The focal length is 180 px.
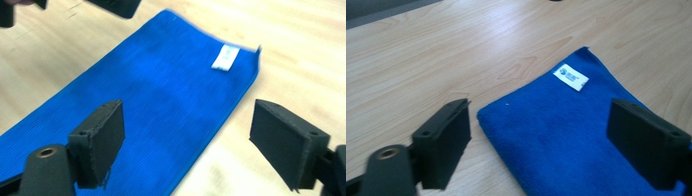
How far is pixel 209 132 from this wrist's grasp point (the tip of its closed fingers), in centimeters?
7.1

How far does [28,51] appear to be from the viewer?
255mm

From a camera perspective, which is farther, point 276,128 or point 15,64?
point 15,64

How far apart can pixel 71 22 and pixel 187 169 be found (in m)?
0.286

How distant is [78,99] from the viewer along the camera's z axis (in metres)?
0.200

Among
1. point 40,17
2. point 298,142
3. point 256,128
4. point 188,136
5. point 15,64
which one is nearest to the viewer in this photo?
point 298,142

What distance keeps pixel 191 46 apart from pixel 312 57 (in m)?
0.148

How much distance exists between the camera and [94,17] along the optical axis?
287 mm

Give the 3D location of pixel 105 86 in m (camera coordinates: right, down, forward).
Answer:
(-0.079, -0.014, 0.209)

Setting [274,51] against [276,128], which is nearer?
[276,128]

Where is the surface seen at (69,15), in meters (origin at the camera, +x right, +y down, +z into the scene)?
(-0.172, -0.137, 0.294)

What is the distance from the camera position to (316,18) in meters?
0.250

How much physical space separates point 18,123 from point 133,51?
0.149 metres

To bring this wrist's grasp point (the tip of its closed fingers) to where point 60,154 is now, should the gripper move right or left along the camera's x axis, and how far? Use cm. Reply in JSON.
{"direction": "left", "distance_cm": 4.7}

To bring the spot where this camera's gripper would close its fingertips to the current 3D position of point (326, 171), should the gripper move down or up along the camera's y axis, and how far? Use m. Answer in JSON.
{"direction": "down", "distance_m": 0.019}

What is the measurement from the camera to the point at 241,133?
6.79 inches

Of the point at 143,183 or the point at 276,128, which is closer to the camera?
the point at 276,128

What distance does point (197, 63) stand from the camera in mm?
218

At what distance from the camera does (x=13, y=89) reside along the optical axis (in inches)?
8.69

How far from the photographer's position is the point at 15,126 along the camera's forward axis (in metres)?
0.183

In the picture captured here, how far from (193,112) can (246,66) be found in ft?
0.280

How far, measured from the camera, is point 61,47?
0.836ft

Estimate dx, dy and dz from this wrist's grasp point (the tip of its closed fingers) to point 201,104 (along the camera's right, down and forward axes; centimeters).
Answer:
(2.1, 0.0, 7.7)

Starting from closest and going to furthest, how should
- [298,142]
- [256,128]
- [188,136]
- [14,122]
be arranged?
[298,142] → [256,128] → [188,136] → [14,122]

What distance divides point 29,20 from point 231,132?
359 millimetres

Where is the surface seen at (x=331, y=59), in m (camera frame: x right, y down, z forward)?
(0.190, -0.045, 0.211)

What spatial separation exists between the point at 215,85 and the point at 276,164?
0.128 metres
